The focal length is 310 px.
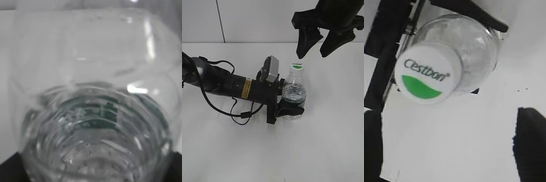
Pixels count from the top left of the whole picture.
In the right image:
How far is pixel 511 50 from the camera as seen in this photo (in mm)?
307

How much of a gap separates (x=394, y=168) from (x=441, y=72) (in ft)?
0.84

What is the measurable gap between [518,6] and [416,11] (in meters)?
0.11

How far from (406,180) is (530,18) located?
0.24 metres

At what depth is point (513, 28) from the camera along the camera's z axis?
0.987ft

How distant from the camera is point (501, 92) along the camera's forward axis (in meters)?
0.32

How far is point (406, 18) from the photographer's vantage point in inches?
9.02

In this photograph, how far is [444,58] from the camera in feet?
0.49

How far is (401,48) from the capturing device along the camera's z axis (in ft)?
0.84

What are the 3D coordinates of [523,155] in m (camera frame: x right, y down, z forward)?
(0.024, 0.023, 0.112)

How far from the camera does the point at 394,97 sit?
35.0 centimetres

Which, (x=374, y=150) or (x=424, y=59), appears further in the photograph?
(x=424, y=59)

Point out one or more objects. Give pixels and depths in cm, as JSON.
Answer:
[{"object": "cap", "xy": [427, 72], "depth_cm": 15.1}]

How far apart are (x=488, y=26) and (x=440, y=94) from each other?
4.64 inches

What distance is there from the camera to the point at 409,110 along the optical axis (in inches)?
13.81

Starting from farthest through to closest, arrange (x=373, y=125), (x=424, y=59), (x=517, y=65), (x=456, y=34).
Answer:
1. (x=517, y=65)
2. (x=456, y=34)
3. (x=424, y=59)
4. (x=373, y=125)

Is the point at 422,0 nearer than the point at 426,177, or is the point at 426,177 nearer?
the point at 422,0

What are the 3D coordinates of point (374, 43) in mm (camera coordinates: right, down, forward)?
(-60, -35, 227)
